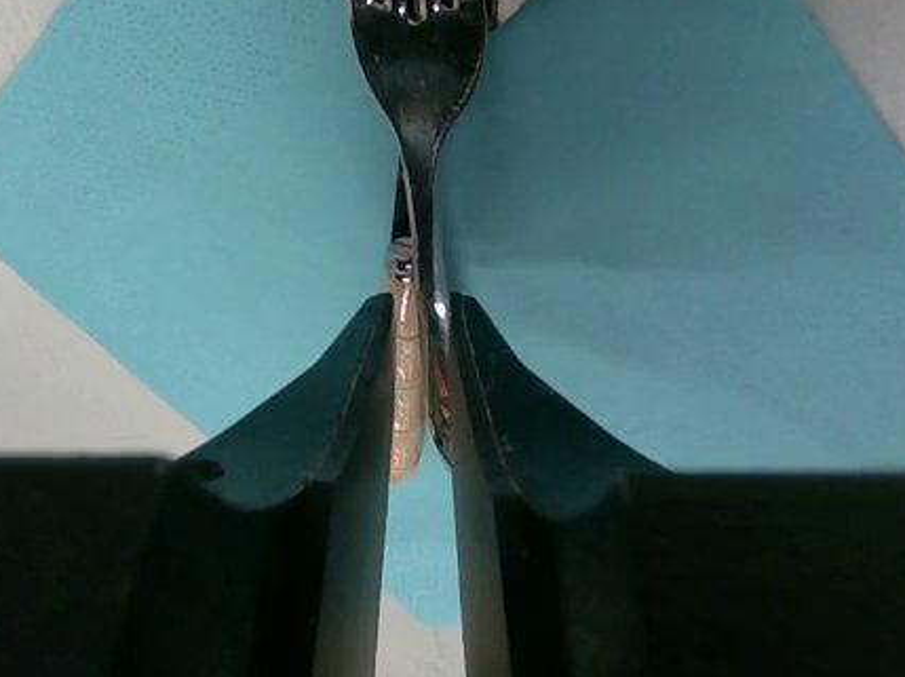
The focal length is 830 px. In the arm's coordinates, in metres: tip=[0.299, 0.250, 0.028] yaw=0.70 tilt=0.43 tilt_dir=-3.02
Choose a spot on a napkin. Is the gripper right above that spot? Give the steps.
Napkin: at (692, 228)
Going straight down, the gripper lands at: (434, 289)
Error right in the image ≈ 0.042 m
Error up in the image ≈ 0.019 m
Image right, in the arm's axes = (cos(yaw), sin(yaw)) = (cos(0.70), sin(0.70)) = (0.765, 0.644)
Image up, in the arm's axes = (-sin(yaw), cos(yaw)) = (-0.644, 0.765)
Move = error right · image right + error up · image up = 0.042 · (0.765, 0.644) + 0.019 · (-0.644, 0.765) = (0.020, 0.042) m
Target = tip + move = (0.299, 0.250) + (0.020, 0.042) = (0.319, 0.292) m
Length of the move = √(0.020² + 0.042²) = 0.047 m
Lined up (within 0.02 m)? 0.047 ≥ 0.02, so no
